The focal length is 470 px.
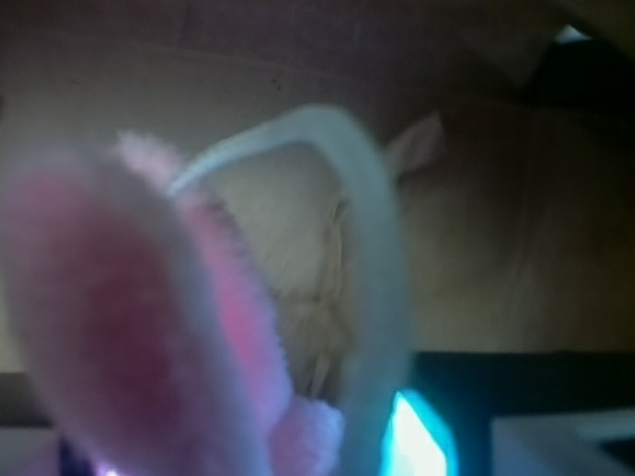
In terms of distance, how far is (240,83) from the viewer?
126 millimetres

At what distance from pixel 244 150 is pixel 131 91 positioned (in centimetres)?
3.4

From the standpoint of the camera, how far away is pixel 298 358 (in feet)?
0.43

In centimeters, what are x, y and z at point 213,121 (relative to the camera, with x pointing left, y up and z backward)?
(2.8, 3.1, -12.5)

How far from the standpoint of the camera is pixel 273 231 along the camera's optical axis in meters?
0.13

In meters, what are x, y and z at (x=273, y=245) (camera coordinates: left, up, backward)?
(0.012, -0.002, -0.129)

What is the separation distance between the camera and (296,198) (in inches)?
5.19

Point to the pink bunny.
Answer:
(149, 355)

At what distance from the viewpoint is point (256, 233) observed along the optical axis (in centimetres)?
12.8

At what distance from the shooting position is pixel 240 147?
0.417ft

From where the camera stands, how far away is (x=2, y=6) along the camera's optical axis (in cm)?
10.8

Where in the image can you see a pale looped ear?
[371, 298]

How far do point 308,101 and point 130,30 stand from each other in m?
0.05

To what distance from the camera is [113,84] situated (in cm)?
11.6

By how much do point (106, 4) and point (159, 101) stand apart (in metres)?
0.03
